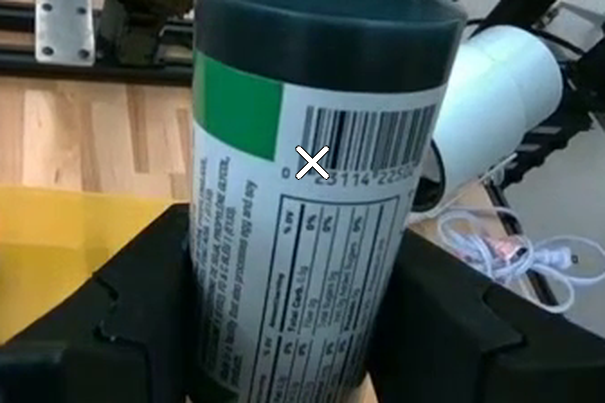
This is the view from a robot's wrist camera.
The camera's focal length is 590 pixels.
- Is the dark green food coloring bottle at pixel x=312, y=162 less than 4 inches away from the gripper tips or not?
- Yes
